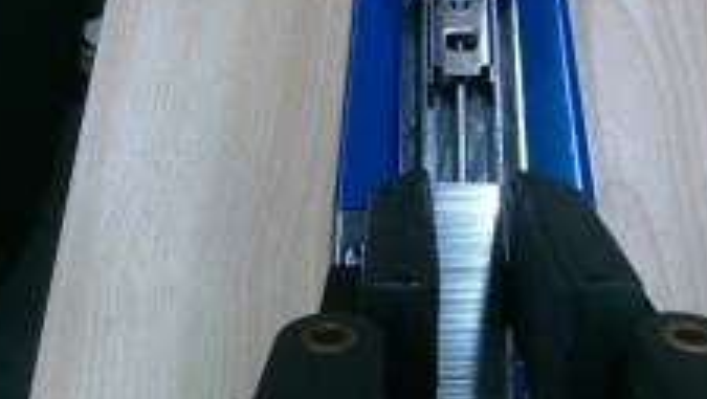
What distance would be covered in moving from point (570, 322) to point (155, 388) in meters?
0.11

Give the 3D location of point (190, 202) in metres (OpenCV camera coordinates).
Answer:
(-0.038, 0.001, 0.167)

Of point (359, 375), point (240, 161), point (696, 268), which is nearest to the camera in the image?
point (359, 375)

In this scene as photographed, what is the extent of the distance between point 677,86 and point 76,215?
147mm

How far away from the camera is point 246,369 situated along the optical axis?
0.15m

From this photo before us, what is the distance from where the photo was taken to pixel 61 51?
0.837ft

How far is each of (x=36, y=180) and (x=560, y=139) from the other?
180mm

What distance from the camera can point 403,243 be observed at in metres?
0.09

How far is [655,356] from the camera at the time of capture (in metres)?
0.07

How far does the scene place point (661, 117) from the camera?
153mm

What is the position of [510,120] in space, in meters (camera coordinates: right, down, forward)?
(0.032, -0.016, 0.135)

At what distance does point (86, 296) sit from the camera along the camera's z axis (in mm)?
165

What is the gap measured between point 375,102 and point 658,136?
6.6 cm

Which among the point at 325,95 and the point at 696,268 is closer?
the point at 696,268

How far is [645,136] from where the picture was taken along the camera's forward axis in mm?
153

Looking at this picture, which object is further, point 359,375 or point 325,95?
point 325,95

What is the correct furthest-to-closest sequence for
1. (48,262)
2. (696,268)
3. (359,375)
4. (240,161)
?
1. (48,262)
2. (240,161)
3. (696,268)
4. (359,375)

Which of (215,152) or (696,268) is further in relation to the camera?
(215,152)

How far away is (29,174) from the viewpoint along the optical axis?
237mm

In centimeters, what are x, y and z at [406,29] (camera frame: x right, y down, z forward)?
(1.2, -3.7, 14.6)

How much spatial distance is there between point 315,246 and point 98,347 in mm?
54

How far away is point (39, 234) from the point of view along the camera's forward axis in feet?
0.79

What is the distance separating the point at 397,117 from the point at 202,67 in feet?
0.19
